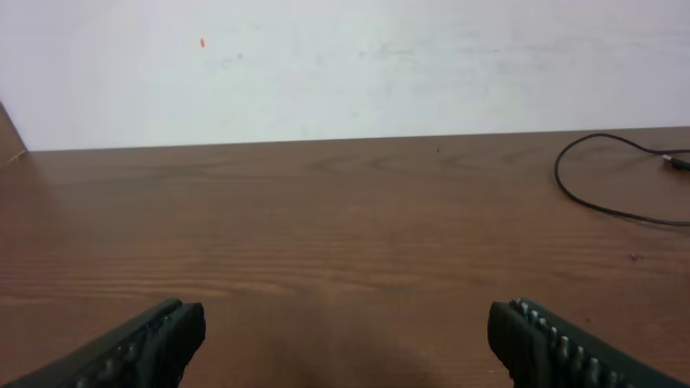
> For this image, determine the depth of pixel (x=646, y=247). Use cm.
That's 35 centimeters.
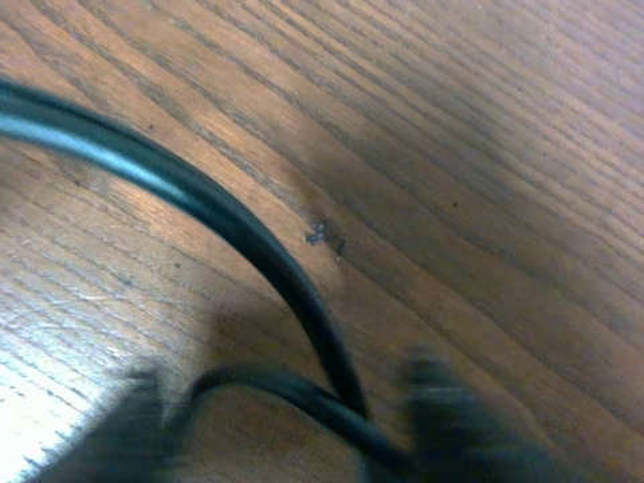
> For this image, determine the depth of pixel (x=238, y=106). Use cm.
That's 14 centimeters.
